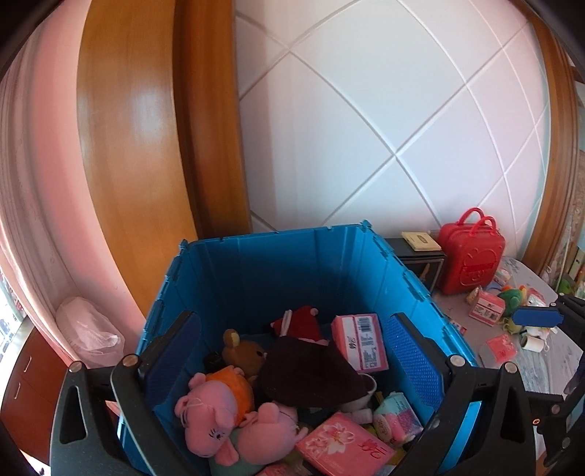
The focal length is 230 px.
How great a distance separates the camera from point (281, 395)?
0.942 feet

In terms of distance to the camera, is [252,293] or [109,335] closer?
[252,293]

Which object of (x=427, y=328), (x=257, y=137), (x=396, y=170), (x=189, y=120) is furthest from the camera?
(x=396, y=170)

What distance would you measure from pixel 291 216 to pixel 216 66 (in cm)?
45.8

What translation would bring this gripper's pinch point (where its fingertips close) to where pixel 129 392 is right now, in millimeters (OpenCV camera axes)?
(-51, 11, -85)

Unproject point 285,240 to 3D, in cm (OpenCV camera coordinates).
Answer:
(-1.3, -1.6, 47.5)

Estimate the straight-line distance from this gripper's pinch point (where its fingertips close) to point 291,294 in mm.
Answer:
416

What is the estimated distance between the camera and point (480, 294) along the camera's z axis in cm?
52.3

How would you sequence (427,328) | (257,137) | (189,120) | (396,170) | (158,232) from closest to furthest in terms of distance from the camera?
(427,328), (189,120), (158,232), (257,137), (396,170)

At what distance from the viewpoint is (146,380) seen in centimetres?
5.5

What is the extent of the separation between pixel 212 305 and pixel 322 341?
262mm

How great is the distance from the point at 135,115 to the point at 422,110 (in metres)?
0.75

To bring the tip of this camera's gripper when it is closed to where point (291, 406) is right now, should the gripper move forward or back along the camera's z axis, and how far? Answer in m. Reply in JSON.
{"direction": "forward", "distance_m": 0.145}

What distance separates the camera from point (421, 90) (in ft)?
1.51

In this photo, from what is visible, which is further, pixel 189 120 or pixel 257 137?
pixel 257 137

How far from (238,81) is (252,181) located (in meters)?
0.28

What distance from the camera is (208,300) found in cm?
46.4

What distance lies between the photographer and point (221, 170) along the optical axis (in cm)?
46.6

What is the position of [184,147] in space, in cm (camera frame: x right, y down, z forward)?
(-23.0, -21.5, 40.5)

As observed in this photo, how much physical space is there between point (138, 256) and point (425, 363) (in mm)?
641

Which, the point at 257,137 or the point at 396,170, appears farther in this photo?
the point at 396,170

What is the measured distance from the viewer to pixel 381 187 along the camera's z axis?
0.62 meters

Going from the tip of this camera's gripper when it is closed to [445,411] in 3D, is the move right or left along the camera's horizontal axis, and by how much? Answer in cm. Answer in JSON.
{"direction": "right", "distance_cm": 4.6}

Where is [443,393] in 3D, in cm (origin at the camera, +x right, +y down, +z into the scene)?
(5.3, 5.1, 5.3)

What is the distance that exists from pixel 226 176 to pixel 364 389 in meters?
0.49

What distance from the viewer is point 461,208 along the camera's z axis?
67.0 centimetres

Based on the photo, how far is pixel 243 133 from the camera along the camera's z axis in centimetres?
51.8
